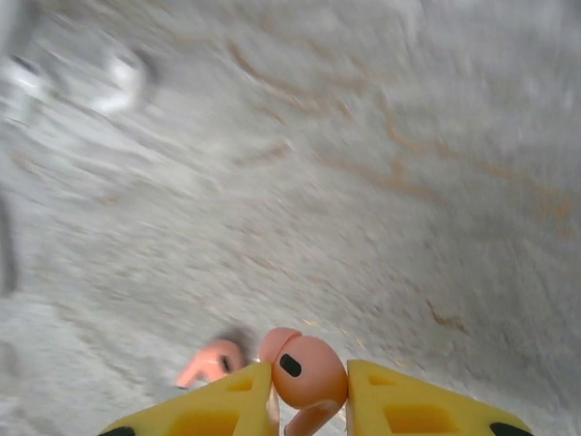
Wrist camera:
Query: which one is more distant the surface at (146, 298) or the surface at (378, 306)
(A) the surface at (146, 298)
(B) the surface at (378, 306)
Result: (A) the surface at (146, 298)
Query: which one is more distant the surface at (209, 225) or the surface at (484, 308)
(A) the surface at (484, 308)
(B) the surface at (209, 225)
Result: (B) the surface at (209, 225)
Query: which one is more distant the surface at (555, 65) or the surface at (134, 342)
(A) the surface at (134, 342)
(B) the surface at (555, 65)
Result: (A) the surface at (134, 342)
Query: Checking: how far is the surface at (434, 26) from my camera right now?
(A) 0.073 metres
(B) 0.039 metres
(C) 0.136 metres
(D) 0.254 metres
Result: (C) 0.136 metres
